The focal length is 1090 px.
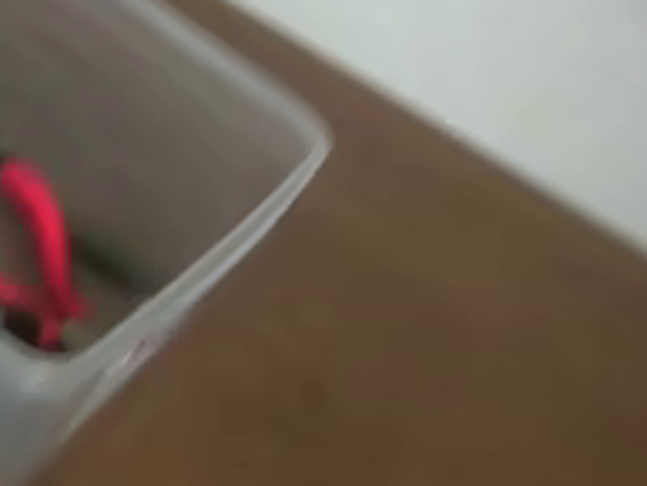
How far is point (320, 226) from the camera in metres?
0.546

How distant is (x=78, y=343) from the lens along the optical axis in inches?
16.17

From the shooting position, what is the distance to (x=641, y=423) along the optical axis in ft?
1.820

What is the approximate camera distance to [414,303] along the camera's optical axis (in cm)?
53.6

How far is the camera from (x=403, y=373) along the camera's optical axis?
496 mm

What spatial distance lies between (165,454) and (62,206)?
0.129 meters

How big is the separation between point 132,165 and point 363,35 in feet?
0.855

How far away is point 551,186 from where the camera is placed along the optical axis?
0.684 meters

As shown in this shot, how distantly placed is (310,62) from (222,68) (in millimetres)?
259

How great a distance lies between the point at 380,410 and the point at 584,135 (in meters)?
0.263

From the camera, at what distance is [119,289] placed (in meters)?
0.445

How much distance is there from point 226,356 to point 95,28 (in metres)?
0.143

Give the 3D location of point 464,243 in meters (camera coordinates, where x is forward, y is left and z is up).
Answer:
(0.598, -0.070, 0.000)

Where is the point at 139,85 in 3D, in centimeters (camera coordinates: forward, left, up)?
(42.6, 7.4, 6.2)

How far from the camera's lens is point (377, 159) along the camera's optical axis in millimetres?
617

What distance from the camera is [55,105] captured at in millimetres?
448

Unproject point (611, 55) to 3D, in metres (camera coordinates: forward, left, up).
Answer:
(0.636, -0.153, 0.103)
